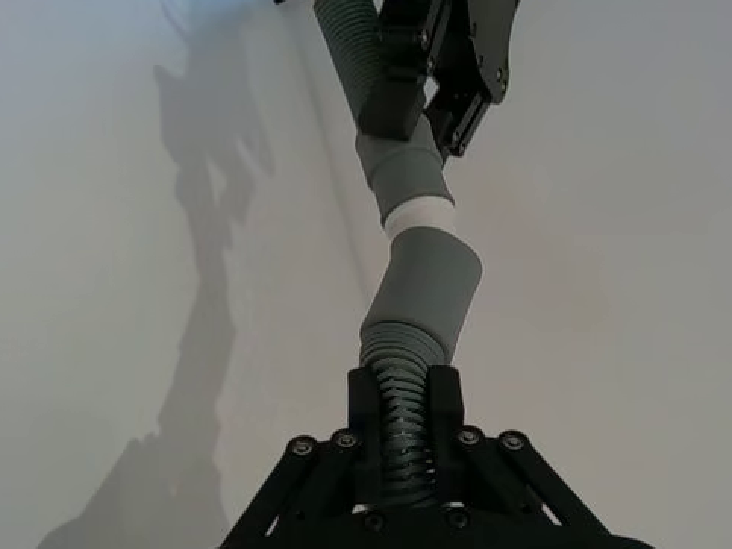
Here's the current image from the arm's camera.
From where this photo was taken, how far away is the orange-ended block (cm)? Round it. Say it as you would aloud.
No orange-ended block in view
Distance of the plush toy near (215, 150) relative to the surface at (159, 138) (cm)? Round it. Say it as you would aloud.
No plush toy in this image
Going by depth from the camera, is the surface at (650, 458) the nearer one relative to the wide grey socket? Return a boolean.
False
